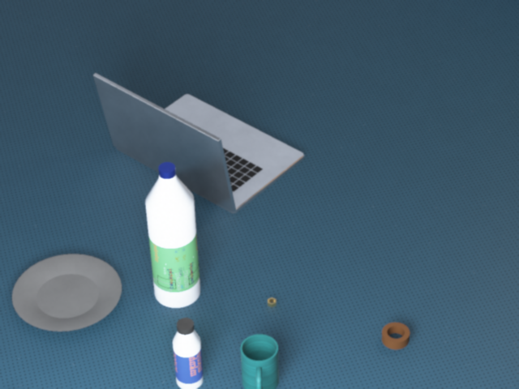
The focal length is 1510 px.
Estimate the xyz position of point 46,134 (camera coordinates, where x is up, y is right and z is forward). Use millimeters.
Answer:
(129, -461, 3265)

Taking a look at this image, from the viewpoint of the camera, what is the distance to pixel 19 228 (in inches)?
119.64

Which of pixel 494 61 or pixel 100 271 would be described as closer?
pixel 100 271

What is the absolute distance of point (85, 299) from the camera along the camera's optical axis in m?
2.88

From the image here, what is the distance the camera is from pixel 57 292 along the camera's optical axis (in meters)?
2.89

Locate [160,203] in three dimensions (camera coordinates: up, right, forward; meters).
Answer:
(-0.017, -0.177, 2.704)

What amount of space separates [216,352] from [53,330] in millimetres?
309

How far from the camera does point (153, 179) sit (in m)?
3.14

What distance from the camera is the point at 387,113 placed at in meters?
3.29

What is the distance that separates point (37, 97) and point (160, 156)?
41.6cm

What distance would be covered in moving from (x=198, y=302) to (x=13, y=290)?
0.35 metres

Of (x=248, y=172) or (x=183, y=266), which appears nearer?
(x=183, y=266)

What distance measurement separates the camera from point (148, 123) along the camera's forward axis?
9.970 feet

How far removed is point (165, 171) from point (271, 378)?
413mm

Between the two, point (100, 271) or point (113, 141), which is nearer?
point (100, 271)

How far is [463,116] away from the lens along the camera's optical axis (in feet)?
10.75

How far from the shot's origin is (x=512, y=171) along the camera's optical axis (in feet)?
10.28
